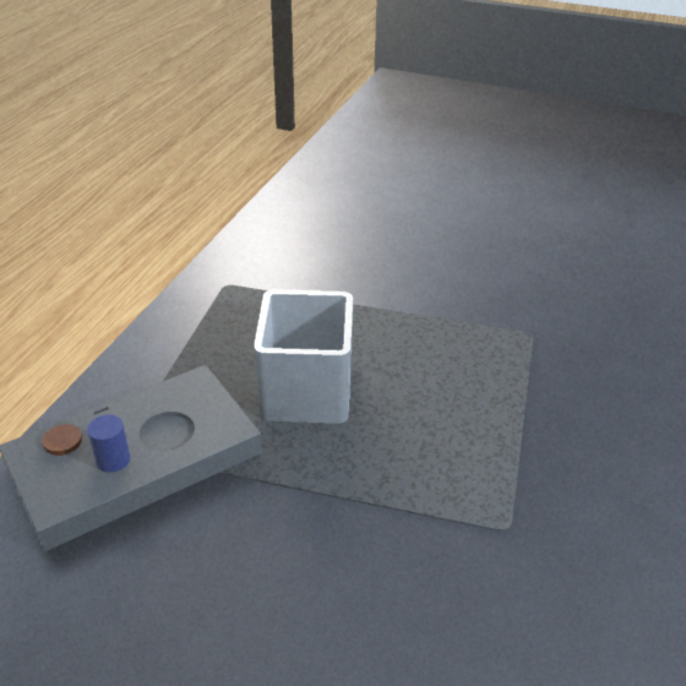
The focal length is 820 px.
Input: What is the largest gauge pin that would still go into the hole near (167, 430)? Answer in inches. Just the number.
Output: 2.1
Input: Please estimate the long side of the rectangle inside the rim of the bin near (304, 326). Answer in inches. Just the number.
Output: 3.6
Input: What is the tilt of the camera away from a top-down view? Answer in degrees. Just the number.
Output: 51
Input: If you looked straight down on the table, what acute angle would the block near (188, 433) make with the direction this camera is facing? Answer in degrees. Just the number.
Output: 56
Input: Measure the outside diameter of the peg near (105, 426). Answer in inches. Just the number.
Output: 1.2
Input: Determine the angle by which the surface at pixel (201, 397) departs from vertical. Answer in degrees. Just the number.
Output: 90
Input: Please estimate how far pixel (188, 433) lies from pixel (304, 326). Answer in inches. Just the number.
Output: 6.9
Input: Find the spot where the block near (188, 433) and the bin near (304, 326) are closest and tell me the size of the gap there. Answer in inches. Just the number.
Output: 0.9
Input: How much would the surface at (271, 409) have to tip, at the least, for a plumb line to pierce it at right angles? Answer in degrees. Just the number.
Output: 90
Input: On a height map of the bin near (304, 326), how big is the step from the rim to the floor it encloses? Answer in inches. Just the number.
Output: 3.4
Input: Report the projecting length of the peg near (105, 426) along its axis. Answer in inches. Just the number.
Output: 1.7
